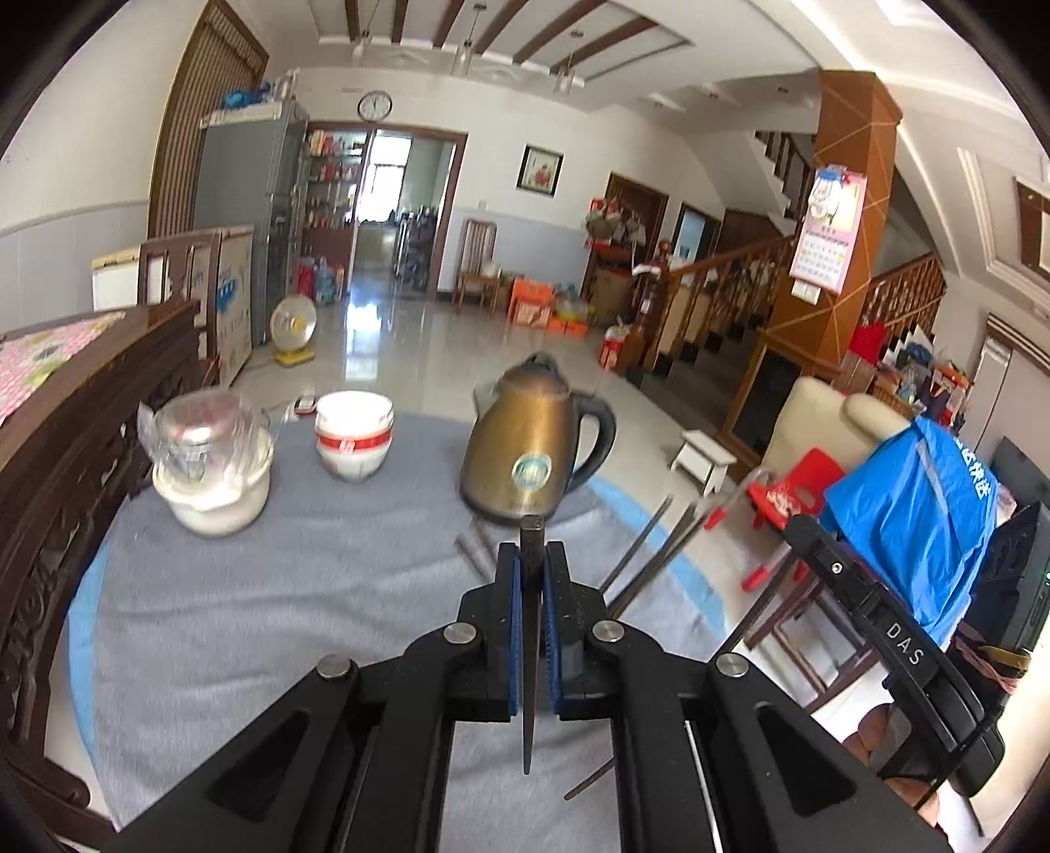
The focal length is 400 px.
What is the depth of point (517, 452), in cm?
51.9
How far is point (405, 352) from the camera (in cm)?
280.2
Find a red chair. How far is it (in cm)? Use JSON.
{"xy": [787, 492], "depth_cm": 150.6}
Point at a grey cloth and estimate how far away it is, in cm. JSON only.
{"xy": [262, 623], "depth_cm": 33.9}
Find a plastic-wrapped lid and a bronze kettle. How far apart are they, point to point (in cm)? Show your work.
Plastic-wrapped lid: pixel (212, 465), depth: about 36.4 cm
Bronze kettle: pixel (525, 453), depth: about 51.9 cm
Gap across the image: about 36.1 cm
Depth gap = 51.9 - 36.4 = 15.5 cm
Total distance = sqrt(gap across the image^2 + depth gap^2) = sqrt(36.1^2 + 15.5^2) = 39.3 cm
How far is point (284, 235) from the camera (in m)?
2.403
